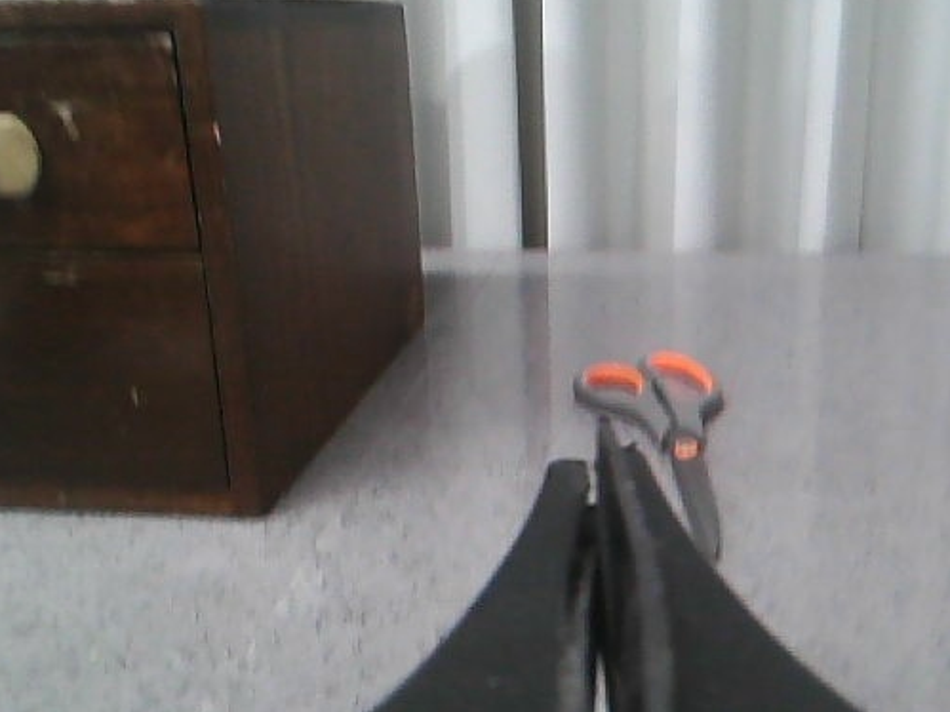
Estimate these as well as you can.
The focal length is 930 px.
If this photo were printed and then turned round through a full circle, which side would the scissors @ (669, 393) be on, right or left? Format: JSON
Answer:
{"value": "right"}
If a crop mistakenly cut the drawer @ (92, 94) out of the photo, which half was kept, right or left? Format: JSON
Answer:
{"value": "right"}
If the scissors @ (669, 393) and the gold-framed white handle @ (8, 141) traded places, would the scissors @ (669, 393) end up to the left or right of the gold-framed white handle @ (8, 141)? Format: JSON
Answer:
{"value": "left"}
